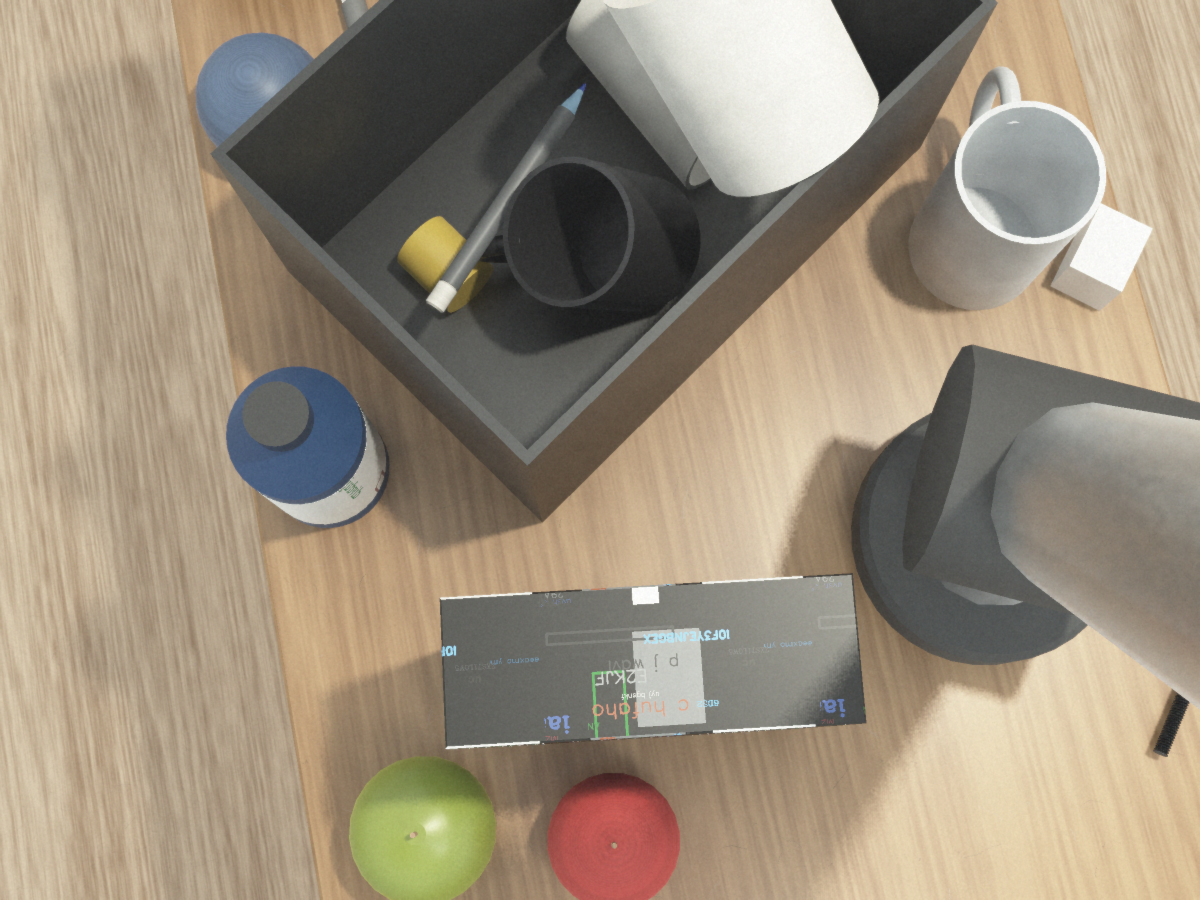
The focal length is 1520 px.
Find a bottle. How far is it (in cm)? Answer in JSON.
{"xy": [308, 447], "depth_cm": 70.2}
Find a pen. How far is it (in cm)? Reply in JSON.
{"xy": [501, 204], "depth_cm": 76.9}
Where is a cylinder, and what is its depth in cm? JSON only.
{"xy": [436, 258], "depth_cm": 80.4}
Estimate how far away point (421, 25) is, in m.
0.729
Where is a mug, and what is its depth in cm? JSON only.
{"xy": [590, 234], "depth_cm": 82.4}
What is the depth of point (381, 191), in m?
0.846
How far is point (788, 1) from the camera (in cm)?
63.0
